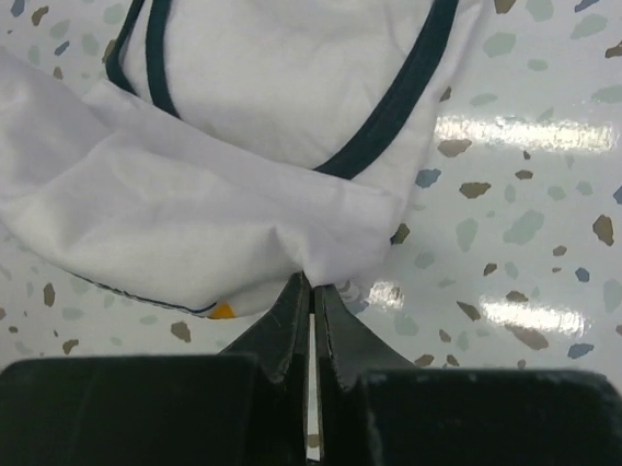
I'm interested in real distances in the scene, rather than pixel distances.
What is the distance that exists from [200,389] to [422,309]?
28.0 centimetres

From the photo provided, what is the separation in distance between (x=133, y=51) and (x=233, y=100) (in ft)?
0.303

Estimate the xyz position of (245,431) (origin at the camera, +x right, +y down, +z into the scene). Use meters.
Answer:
(-0.005, 0.015, 0.033)

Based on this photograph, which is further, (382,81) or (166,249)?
(382,81)

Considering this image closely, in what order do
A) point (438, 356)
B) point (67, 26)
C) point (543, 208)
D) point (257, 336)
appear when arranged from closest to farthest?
1. point (257, 336)
2. point (543, 208)
3. point (438, 356)
4. point (67, 26)

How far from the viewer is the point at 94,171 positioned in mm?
172

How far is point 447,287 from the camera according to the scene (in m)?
0.291

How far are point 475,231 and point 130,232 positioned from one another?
0.215 meters

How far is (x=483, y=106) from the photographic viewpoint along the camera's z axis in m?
0.275

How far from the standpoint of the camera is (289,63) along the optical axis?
30.2cm

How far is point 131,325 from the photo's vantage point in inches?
13.91

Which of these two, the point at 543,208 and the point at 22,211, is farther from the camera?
the point at 543,208

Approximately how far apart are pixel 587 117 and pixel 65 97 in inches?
11.29

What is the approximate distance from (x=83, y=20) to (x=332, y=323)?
1.171 ft

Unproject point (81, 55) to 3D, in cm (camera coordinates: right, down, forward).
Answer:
(-18.3, -14.2, 34.2)

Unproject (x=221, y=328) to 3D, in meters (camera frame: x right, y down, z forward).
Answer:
(-0.069, 0.074, 0.334)

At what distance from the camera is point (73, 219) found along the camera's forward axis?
6.33 inches

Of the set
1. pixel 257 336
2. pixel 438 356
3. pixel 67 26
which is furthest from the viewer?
pixel 67 26

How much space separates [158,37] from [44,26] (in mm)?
108

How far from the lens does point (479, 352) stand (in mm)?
289

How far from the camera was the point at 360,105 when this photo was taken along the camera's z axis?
0.293 metres

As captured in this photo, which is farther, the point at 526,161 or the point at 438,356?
the point at 438,356

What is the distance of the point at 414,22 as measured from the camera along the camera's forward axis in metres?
0.280
